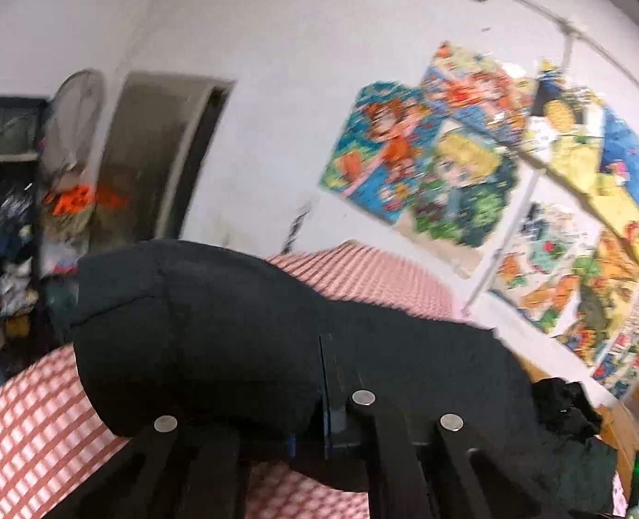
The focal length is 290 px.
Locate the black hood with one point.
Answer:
[566, 407]

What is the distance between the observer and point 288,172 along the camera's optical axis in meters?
0.839

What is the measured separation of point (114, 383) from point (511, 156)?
2.736 ft

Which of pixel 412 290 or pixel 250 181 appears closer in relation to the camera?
pixel 412 290

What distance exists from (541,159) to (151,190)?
52.65 inches

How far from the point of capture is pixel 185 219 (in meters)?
1.027

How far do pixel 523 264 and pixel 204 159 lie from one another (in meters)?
1.086

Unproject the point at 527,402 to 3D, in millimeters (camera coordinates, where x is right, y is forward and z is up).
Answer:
(315, 304, -207)

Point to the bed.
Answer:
[9,449]

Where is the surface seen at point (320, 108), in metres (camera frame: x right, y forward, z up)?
(0.008, 0.769, 0.449)

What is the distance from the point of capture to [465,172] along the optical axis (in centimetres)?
64.9

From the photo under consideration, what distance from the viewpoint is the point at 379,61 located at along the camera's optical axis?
0.676 metres

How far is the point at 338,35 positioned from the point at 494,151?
1.927ft

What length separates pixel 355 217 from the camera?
77.5 cm

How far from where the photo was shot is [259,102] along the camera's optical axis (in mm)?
838

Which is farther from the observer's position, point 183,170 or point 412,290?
point 183,170

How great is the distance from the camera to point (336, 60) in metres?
0.723

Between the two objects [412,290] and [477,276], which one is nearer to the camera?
[412,290]

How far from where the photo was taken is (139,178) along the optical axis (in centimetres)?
104.3
